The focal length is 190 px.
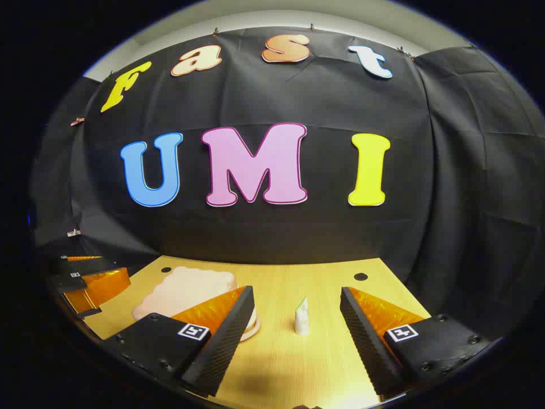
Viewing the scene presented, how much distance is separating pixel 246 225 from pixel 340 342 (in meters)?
0.537

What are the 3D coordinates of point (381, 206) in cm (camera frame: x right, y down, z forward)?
(41.9, 0.6, 61.9)

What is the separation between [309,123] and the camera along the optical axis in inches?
21.76

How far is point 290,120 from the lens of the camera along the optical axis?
1.808 ft

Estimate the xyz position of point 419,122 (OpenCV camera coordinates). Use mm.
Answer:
(613, -413, 515)

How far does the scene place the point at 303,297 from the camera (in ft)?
1.701

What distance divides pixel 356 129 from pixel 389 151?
0.164 m

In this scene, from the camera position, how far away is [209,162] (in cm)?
59.1

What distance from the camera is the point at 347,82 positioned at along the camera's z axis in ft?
1.633

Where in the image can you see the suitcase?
(186, 289)

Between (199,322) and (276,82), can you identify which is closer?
(199,322)

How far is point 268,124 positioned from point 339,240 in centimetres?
55.2

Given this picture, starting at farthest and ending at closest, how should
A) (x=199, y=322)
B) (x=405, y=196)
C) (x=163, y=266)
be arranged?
(x=163, y=266)
(x=405, y=196)
(x=199, y=322)

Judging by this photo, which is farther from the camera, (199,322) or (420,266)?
(420,266)

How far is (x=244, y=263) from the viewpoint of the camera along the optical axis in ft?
2.472

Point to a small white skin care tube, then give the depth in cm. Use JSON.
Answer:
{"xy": [301, 318], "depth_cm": 32.6}

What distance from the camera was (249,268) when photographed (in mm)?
727

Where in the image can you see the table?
(283, 363)

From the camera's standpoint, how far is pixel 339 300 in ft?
1.558

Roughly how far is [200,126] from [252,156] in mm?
235
